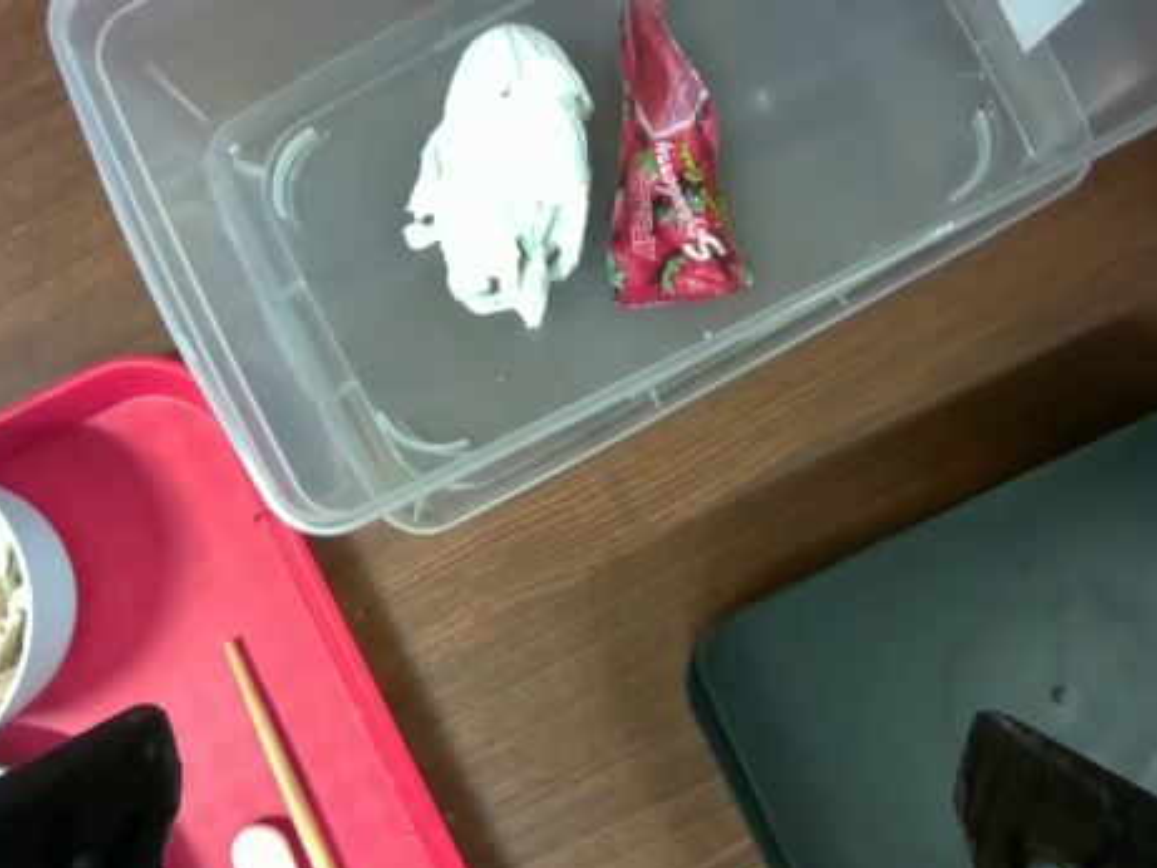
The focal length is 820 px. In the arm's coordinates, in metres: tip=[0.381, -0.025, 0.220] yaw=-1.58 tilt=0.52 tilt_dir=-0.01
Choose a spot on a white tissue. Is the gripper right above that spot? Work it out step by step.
White tissue: pixel (505, 171)
Going straight down, the gripper lands at: (570, 588)
Gap right in the image ≈ -0.025 m
Gap up in the image ≈ 0.155 m
Image right, in the arm's axes = (cos(yaw), sin(yaw)) = (cos(-1.58), sin(-1.58)) = (-0.009, -1.000)
Image up, in the arm's axes = (-sin(yaw), cos(yaw)) = (1.000, -0.009)
Move = gap right × image right + gap up × image up = -0.025 × (-0.009, -1.000) + 0.155 × (1.000, -0.009) = (0.155, 0.024) m
Target = tip + move = (0.381, -0.025) + (0.155, 0.024) = (0.536, -0.001) m
Length of the move = √(0.155² + 0.024²) = 0.157 m
Lined up (within 0.02 m)? 0.157 ≥ 0.02, so no
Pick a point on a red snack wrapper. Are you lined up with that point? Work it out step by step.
Red snack wrapper: pixel (671, 252)
Going straight down, the gripper lands at: (570, 588)
Gap right in the image ≈ 0.038 m
Gap up in the image ≈ 0.129 m
Image right, in the arm's axes = (cos(yaw), sin(yaw)) = (cos(-1.58), sin(-1.58)) = (-0.009, -1.000)
Image up, in the arm's axes = (-sin(yaw), cos(yaw)) = (1.000, -0.009)
Move = gap right × image right + gap up × image up = 0.038 × (-0.009, -1.000) + 0.129 × (1.000, -0.009) = (0.129, -0.039) m
Target = tip + move = (0.381, -0.025) + (0.129, -0.039) = (0.510, -0.064) m
Length of the move = √(0.129² + (-0.039)²) = 0.135 m
Lined up (within 0.02 m)? 0.135 ≥ 0.02, so no
